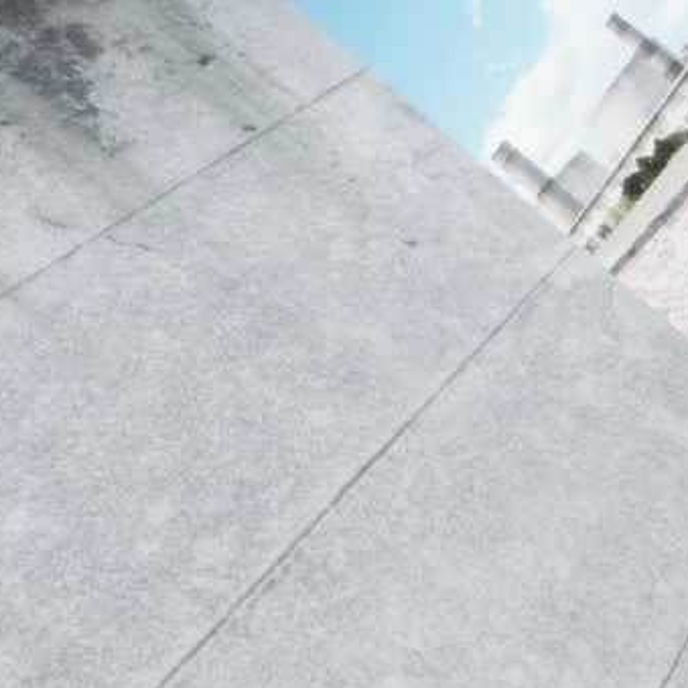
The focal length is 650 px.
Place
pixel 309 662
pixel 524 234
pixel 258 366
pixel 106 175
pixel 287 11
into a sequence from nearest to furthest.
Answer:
pixel 309 662, pixel 258 366, pixel 106 175, pixel 524 234, pixel 287 11

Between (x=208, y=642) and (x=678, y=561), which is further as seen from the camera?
(x=678, y=561)

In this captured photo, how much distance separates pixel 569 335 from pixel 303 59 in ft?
6.15

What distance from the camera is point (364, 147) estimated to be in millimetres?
3156

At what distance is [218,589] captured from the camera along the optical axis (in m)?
2.19

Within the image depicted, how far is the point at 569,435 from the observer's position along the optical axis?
2605mm

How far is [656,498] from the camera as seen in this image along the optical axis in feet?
8.28

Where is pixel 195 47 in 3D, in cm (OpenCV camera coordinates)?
(-65, -137, 327)

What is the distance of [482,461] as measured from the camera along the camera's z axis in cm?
250

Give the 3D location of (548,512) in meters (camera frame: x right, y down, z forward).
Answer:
(0.82, 0.67, 2.44)

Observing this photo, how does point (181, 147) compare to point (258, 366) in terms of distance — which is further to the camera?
point (181, 147)

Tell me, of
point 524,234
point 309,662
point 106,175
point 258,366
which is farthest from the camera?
point 524,234

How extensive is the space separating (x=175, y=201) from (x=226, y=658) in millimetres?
1789

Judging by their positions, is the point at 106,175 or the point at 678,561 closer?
the point at 678,561

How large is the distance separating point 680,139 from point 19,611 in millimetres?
36606

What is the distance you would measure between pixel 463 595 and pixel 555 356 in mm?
1122

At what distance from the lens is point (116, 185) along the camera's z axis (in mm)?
2860

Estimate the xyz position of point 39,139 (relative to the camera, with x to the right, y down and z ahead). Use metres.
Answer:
(-1.19, -0.81, 2.91)

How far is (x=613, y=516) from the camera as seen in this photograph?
2.47m

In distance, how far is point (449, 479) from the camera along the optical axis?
246 centimetres

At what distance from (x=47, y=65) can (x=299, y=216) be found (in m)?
1.24

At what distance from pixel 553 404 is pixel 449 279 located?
0.72 meters

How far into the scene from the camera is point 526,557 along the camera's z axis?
235cm
